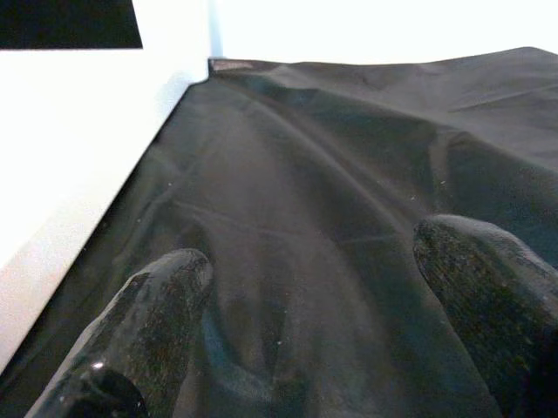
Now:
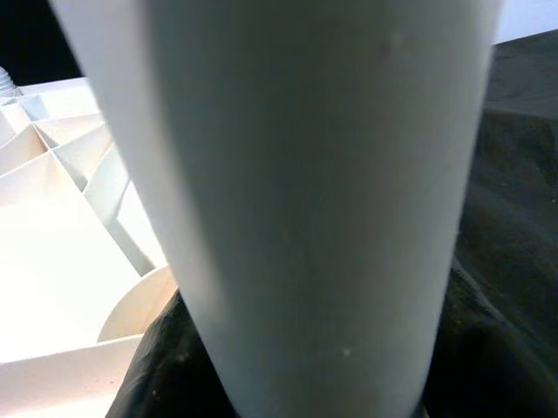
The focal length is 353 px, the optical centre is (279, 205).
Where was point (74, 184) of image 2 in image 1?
out of view
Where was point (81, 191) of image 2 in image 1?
out of view
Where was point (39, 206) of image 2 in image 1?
out of view
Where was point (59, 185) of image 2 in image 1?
out of view
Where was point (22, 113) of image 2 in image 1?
out of view
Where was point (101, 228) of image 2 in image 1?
out of view
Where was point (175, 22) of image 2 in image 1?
out of view
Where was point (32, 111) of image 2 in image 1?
out of view
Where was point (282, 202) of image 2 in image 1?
out of view
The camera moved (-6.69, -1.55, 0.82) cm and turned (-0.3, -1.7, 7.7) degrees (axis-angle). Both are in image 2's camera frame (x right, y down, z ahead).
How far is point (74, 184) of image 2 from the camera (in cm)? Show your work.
Same point in image 1: out of view, so can't triangulate
Depth ≈ 27.4 cm
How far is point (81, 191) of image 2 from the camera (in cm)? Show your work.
Same point in image 1: out of view, so can't triangulate
Depth ≈ 27.9 cm
